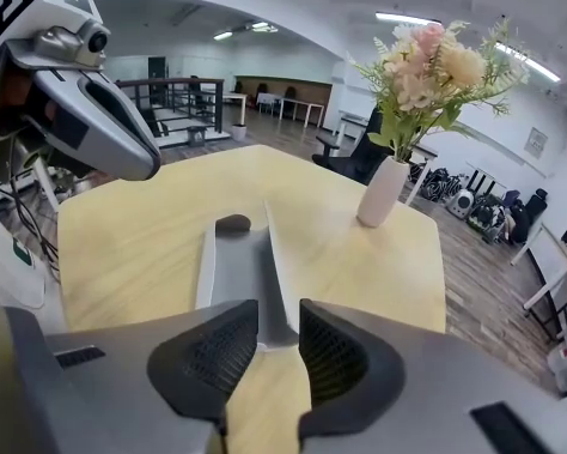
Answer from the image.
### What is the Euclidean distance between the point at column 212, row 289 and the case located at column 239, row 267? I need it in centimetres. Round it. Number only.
4

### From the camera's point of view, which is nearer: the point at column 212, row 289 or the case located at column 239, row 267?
point at column 212, row 289

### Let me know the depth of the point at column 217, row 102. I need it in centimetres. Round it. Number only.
255

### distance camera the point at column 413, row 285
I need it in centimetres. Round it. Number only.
24

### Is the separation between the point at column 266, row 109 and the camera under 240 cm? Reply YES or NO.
NO

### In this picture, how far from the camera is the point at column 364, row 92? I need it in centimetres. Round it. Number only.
385

